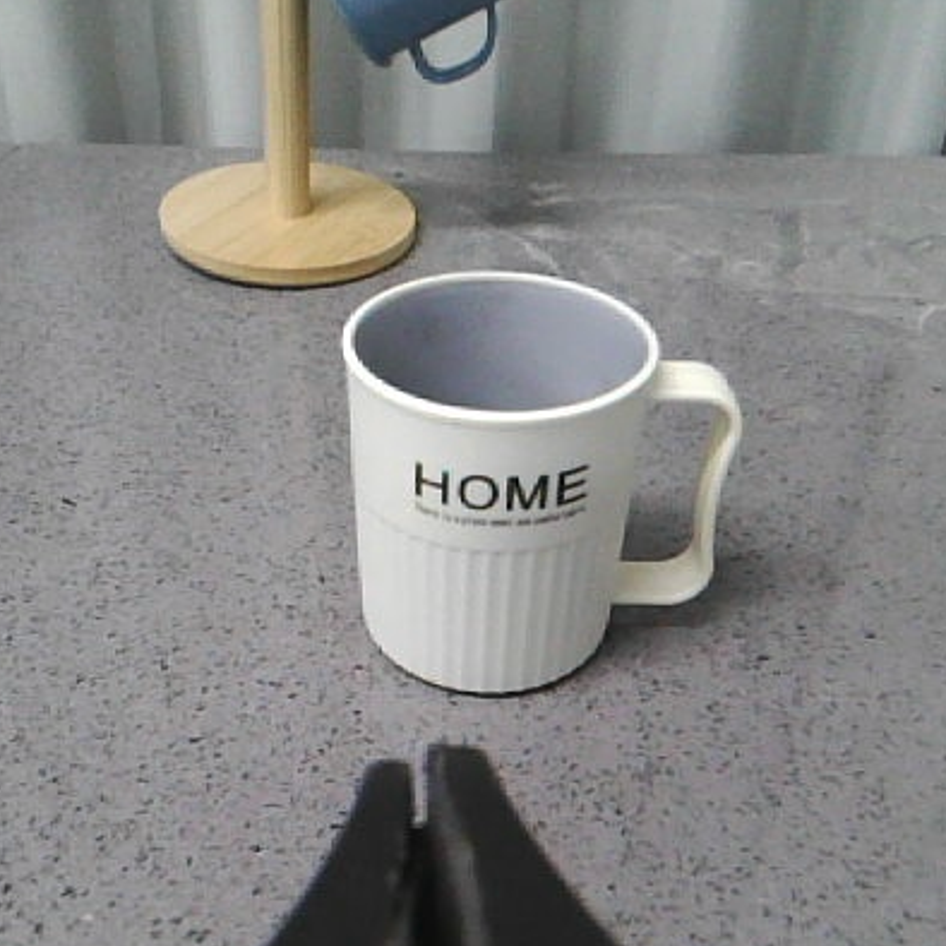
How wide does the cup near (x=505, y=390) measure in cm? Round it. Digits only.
10
